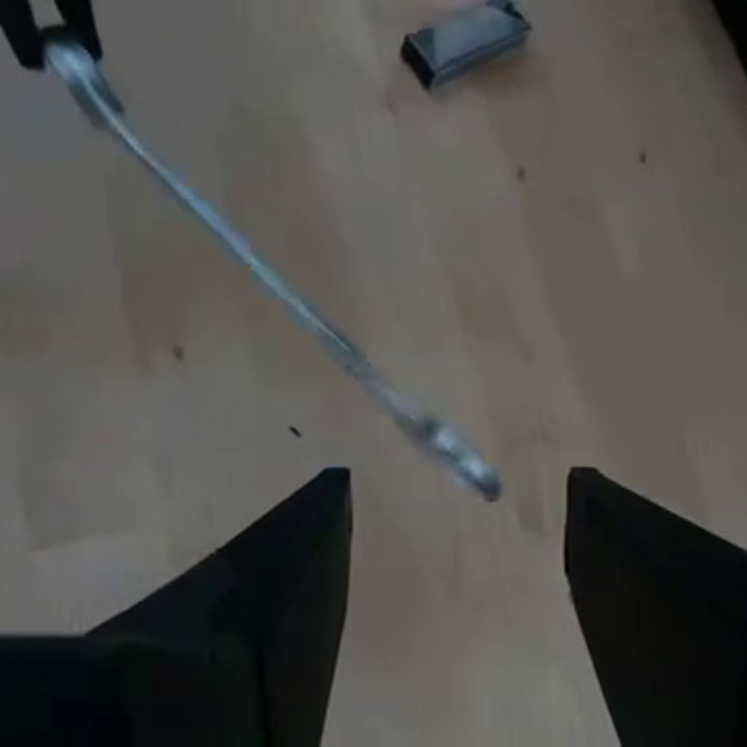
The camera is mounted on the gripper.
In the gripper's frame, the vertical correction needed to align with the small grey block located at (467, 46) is 9 cm up.
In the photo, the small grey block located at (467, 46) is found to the right of the gripper.
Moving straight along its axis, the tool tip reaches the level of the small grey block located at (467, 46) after 25 cm.
